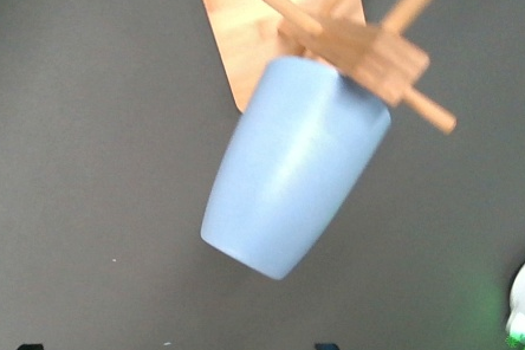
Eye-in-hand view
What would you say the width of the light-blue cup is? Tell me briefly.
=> In reality, the light-blue cup is 6.8 centimeters wide.
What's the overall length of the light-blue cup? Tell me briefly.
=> Measured along its longest side, the light-blue cup is about 10.5 centimeters.
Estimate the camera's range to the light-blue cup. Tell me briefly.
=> Looking through the camera, the light-blue cup is about 22.3 centimeters away.
